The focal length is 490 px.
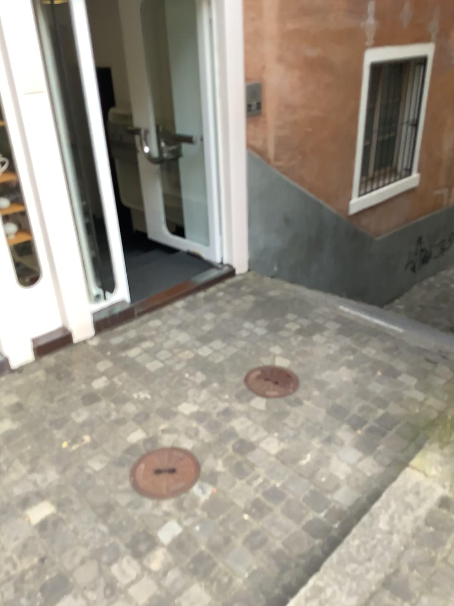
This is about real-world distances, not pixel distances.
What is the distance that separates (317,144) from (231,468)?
3082mm

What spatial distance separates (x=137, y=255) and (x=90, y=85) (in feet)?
6.60

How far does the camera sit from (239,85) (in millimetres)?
3430

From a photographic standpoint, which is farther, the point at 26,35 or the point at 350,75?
the point at 350,75

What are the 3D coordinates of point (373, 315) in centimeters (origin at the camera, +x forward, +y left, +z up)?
(355, -106, -13)

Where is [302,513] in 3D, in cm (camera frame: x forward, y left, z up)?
(195, -30, -86)

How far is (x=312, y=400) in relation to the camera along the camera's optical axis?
103 inches

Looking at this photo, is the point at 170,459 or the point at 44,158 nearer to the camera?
the point at 170,459

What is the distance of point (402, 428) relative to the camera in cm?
240

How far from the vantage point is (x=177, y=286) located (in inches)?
149

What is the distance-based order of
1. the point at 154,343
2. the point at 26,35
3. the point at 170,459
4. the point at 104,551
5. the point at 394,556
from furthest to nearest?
the point at 154,343
the point at 26,35
the point at 170,459
the point at 104,551
the point at 394,556

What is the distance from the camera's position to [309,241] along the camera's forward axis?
4691 mm

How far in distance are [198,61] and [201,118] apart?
0.38 m

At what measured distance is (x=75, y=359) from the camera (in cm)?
301

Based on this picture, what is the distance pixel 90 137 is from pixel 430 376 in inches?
95.1

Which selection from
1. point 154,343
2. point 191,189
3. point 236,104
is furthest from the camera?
point 191,189

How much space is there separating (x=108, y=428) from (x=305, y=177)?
9.33 feet

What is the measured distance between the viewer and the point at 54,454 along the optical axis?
2.28 metres

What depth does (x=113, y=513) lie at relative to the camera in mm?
1969

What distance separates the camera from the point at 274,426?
2.43m

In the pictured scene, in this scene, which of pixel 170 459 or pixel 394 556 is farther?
pixel 170 459

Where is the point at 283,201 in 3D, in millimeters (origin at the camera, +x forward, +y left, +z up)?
(4203, -491, 809)

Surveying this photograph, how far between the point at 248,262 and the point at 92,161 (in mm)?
1622
